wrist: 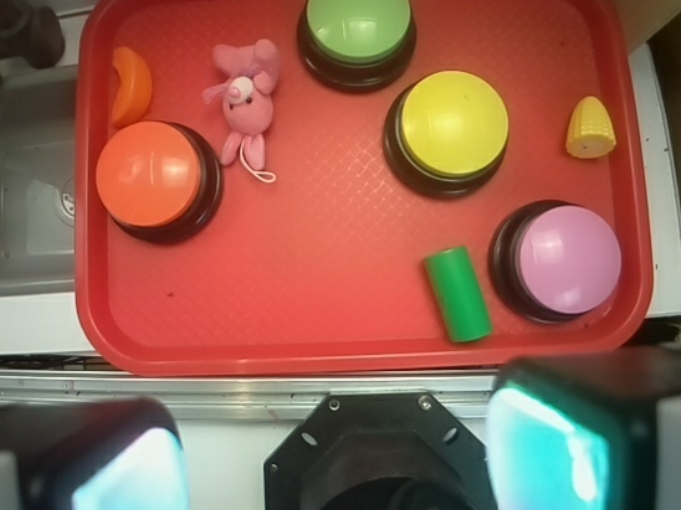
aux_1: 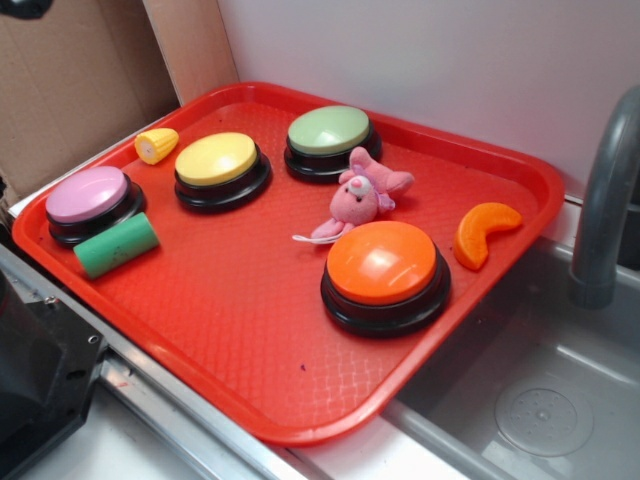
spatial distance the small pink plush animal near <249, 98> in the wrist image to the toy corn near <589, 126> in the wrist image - 238 mm
